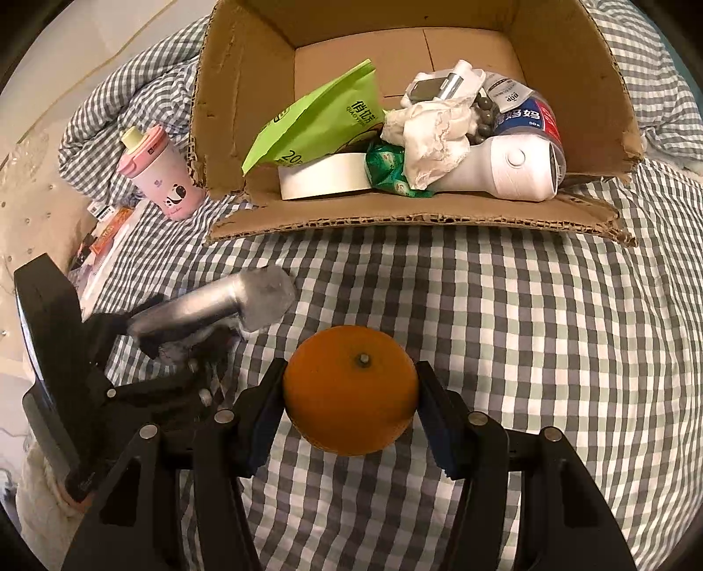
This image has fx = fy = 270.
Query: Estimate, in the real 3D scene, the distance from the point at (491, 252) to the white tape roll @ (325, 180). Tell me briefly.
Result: roughly 13.0 cm
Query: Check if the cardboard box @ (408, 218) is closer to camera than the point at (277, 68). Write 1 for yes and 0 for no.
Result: 1
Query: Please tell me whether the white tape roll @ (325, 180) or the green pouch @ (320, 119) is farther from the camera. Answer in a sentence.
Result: It would be the white tape roll.
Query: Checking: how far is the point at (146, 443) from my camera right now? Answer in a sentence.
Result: It's about 5.3 cm away.
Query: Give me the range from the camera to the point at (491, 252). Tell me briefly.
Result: Somewhere near 17.6 cm.
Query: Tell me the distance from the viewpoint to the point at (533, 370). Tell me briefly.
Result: Around 13.2 cm.
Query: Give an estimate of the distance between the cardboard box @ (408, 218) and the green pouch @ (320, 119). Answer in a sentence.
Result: I'd say 8.5 cm.
